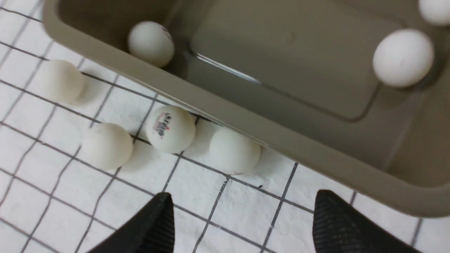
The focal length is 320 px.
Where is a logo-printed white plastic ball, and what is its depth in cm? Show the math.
Pixel: (171, 125)
Opposite edges: (148, 121), (193, 137)
Apparent span = sqrt((193 - 148)^2 + (137 - 121)^2) = 48 px
Real span ≈ 3.6 cm
Depth = focal length * real span / apparent span = 320 * 3.6 / 48 = 24.0 cm
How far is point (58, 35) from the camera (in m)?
0.186
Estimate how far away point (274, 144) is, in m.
0.148
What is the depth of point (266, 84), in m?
0.251
